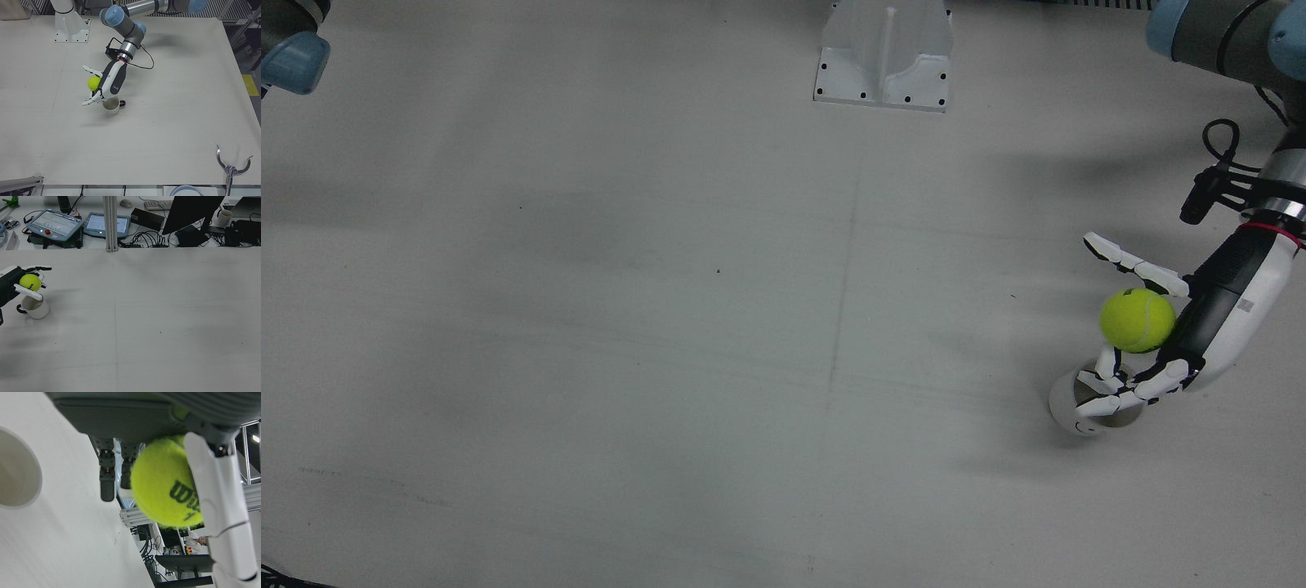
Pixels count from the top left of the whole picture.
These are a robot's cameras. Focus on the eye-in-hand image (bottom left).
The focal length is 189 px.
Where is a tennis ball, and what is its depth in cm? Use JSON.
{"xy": [167, 483], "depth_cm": 9.4}
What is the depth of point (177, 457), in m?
0.093
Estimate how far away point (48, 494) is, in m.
0.365
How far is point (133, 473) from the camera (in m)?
0.111
